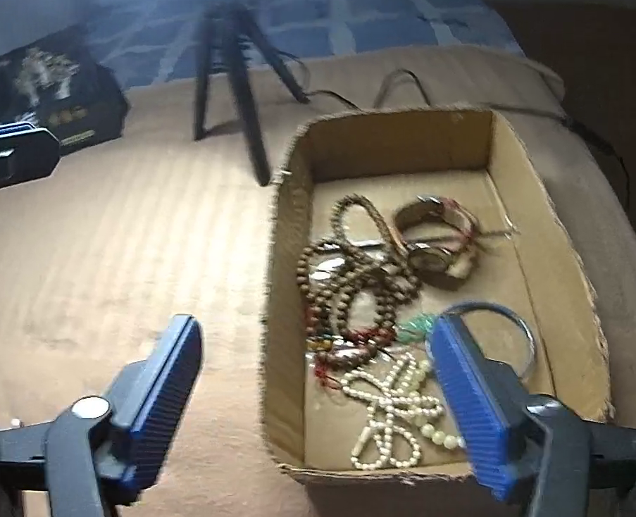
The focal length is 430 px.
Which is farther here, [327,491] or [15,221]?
[15,221]

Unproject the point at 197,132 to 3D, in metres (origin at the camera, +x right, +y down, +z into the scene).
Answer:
(-0.135, -0.138, 0.456)

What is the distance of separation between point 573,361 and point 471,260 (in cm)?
11.3

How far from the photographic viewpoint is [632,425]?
0.212 meters

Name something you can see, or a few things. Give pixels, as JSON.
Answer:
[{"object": "cream pearl-like bead necklace", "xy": [392, 409]}, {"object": "thin blue bangle", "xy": [526, 339]}]

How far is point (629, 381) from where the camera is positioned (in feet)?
0.760

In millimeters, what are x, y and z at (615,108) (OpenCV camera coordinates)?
(785, -370, 893)

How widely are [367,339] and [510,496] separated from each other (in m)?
0.211

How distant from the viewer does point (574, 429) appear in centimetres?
6.9

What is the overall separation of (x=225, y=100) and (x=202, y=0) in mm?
184

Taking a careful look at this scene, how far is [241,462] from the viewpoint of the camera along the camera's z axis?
0.804 feet

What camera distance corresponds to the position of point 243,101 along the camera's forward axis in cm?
36.8

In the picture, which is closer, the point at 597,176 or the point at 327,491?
the point at 327,491

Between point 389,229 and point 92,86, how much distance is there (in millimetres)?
388

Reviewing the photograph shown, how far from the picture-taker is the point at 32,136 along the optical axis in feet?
0.429

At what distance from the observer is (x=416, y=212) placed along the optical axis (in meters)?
0.321

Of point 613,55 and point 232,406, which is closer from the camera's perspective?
point 232,406

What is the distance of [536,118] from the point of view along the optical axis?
0.405 m
